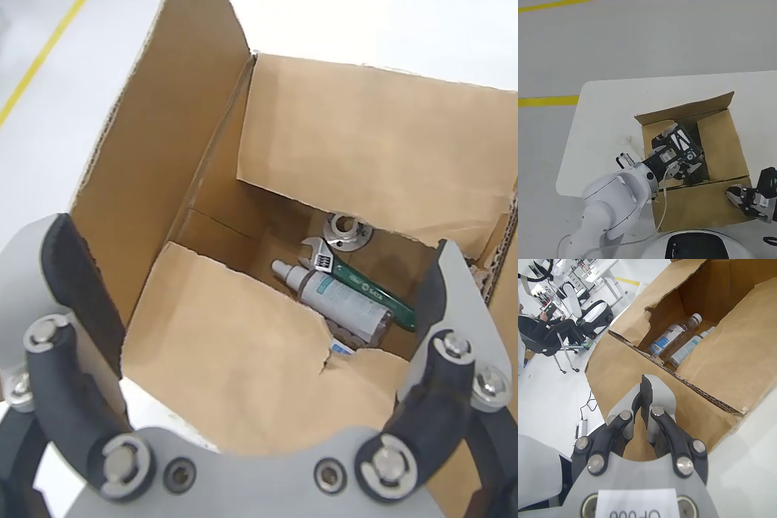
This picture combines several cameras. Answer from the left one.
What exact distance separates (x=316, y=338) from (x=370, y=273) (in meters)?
0.173

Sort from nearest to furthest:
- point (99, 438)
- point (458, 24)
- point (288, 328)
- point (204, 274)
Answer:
point (99, 438), point (288, 328), point (204, 274), point (458, 24)

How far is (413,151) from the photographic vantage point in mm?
253

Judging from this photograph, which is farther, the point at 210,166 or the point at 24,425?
the point at 210,166

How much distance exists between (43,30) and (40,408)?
98.37 inches

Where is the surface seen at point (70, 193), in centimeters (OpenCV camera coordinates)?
(-81.9, -28.4, 150.4)

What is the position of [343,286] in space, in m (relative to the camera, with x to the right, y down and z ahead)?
(0.087, 0.028, 0.373)

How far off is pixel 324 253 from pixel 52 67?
2.027 metres

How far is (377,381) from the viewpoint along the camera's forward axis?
0.758 feet

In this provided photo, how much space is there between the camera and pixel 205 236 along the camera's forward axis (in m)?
0.349

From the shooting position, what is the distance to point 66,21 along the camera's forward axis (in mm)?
1770

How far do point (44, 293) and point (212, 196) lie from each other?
255 mm

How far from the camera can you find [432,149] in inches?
9.68

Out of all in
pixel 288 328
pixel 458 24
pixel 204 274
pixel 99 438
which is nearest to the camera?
pixel 99 438

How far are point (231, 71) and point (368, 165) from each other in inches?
5.40

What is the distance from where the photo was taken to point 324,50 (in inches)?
18.24

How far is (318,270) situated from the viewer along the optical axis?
394mm

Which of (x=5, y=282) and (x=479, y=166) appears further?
(x=479, y=166)

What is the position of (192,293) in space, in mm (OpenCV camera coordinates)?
(-54, 28, 289)

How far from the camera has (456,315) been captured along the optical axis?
0.301ft

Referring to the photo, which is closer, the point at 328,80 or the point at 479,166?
the point at 479,166

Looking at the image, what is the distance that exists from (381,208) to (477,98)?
99 millimetres

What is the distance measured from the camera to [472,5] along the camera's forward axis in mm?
393
